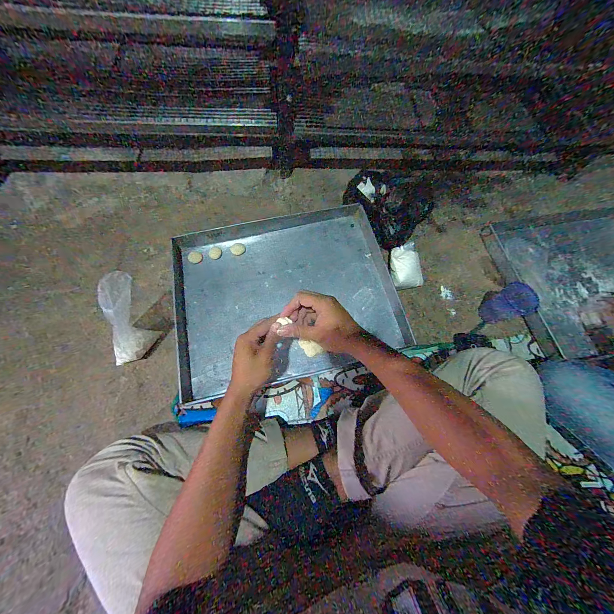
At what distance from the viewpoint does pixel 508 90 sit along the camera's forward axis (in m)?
0.49

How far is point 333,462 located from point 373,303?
37.1 centimetres

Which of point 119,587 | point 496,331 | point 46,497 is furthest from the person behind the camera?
point 496,331

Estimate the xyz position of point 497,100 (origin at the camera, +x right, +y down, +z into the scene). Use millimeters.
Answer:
(380, -413, 519)

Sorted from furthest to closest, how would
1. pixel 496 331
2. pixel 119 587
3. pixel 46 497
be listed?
1. pixel 496 331
2. pixel 46 497
3. pixel 119 587

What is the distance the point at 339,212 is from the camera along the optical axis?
2.422ft

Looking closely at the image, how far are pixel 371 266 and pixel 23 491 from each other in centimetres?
87.4

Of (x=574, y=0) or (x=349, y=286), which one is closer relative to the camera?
(x=574, y=0)

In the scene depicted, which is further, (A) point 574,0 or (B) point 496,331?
(B) point 496,331

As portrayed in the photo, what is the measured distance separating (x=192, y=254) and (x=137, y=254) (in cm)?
16.2

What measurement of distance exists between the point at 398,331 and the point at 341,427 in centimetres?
29.1

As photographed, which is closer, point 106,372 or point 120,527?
point 120,527

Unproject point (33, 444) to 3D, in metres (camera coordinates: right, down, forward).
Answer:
(-0.562, 0.283, 0.532)

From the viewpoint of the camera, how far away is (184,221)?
2.475 feet

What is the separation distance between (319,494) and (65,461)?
52.1 centimetres

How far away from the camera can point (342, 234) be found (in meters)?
0.73

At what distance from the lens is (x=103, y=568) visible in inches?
13.52

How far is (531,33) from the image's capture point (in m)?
0.43

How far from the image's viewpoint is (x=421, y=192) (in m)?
0.69

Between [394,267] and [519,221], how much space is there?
31.5 centimetres

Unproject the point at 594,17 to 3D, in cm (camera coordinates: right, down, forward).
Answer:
(37.8, -38.1, 34.1)

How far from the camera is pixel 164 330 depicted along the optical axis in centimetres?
62.1

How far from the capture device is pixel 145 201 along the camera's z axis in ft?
2.57
